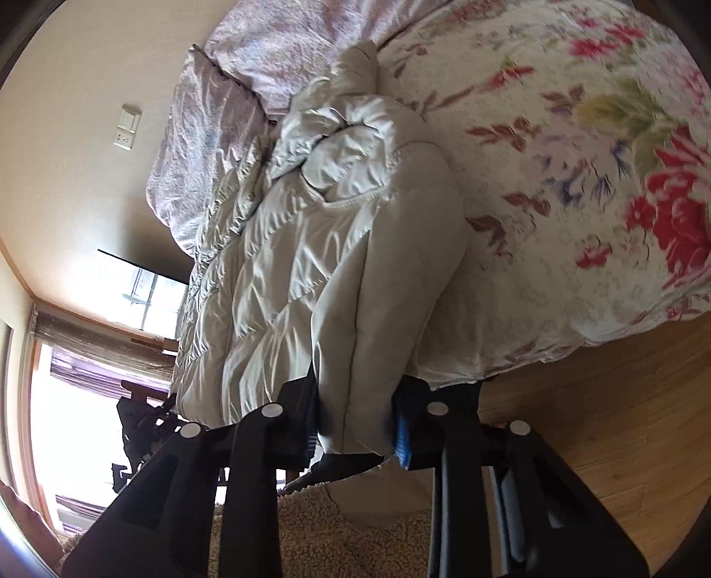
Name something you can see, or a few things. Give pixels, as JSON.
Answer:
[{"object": "fleecy beige garment", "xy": [356, 534]}, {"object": "bright window", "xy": [89, 423]}]

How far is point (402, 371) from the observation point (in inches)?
3.64

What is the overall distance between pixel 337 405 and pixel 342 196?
154mm

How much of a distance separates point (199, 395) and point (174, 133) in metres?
0.69

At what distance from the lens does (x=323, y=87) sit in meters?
0.24

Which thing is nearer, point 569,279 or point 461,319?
point 569,279

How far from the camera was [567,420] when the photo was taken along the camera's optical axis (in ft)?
1.68

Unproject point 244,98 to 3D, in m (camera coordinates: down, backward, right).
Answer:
(-0.434, -0.475, -0.253)

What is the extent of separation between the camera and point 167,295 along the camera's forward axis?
3.64m

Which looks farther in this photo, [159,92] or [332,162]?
[159,92]

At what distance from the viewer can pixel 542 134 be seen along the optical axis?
0.382 feet

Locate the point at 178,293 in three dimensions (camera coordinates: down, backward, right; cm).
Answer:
(7.1, -377.5, -286.5)

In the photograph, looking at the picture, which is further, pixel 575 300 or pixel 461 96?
pixel 461 96

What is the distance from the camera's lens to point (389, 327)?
0.312 ft

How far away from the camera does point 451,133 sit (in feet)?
0.56

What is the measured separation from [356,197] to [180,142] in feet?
2.25

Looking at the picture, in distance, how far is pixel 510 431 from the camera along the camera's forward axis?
0.06 meters

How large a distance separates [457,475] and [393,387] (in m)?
0.04
